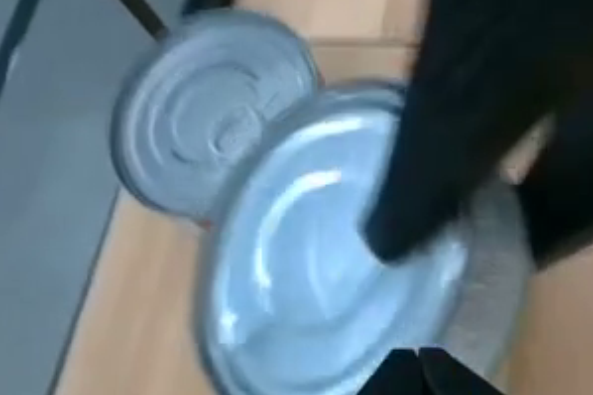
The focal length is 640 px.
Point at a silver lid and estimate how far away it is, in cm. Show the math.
Pixel: (227, 70)
Opposite edges: (130, 192), (275, 20)
Apparent size = √((275 − 130)² + (192 − 20)²) = 225 px
Real size ≈ 8.4 cm
Distance = focal length × real size / apparent size = 640 × 8.4 / 225 = 23.9 cm
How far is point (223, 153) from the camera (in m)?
0.23
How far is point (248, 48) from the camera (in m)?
0.24
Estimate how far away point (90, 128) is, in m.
1.60
